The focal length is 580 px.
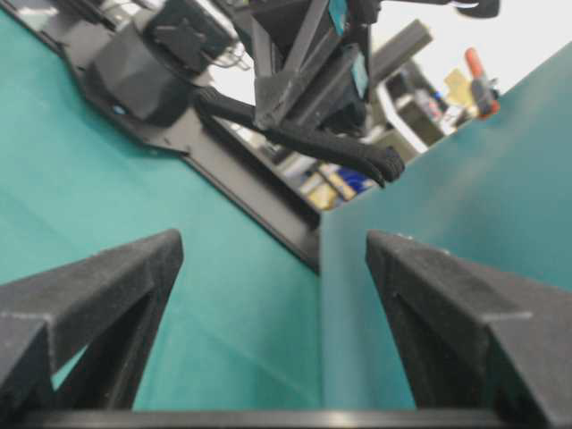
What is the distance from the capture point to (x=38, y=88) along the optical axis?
1.965 ft

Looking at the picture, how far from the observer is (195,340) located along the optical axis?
55.7cm

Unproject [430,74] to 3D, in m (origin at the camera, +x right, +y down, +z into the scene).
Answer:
(0.772, -0.775, 3.039)

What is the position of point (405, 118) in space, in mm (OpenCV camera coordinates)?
(563, -479, 2669)

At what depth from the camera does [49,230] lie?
0.49 metres

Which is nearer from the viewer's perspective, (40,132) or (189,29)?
(40,132)

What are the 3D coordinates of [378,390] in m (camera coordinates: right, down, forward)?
(0.105, 0.185, 0.639)

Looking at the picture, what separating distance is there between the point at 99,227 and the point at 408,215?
45.5cm

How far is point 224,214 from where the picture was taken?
75.6 centimetres

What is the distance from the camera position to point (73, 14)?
0.76 meters

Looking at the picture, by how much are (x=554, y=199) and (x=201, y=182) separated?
16.68 inches

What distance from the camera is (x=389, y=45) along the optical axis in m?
2.77

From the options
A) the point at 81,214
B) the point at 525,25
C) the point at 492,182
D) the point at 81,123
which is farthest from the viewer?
the point at 525,25

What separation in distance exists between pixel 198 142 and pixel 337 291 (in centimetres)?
28.4

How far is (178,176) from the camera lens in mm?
716

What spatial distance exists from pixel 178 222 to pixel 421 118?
7.314 feet

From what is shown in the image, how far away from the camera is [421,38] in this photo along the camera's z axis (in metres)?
2.71

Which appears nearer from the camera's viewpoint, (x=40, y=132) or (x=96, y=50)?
(x=40, y=132)

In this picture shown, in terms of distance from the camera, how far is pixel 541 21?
290.6cm

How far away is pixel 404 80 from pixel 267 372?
2.36 meters

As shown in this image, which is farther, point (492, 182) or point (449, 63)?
point (449, 63)

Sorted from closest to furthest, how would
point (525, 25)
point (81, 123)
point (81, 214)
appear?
point (81, 214) → point (81, 123) → point (525, 25)

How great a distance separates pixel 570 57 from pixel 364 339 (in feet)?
1.64
